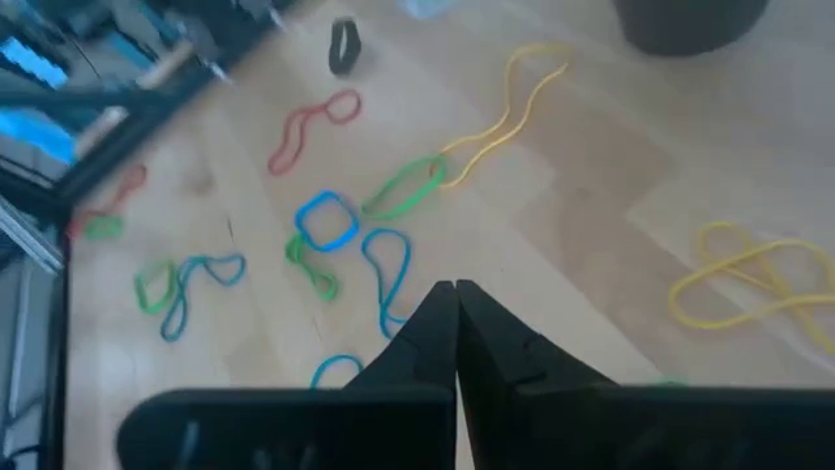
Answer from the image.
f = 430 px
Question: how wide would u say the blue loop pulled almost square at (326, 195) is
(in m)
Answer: 0.048 m

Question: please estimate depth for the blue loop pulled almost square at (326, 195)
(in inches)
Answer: 14.5 in

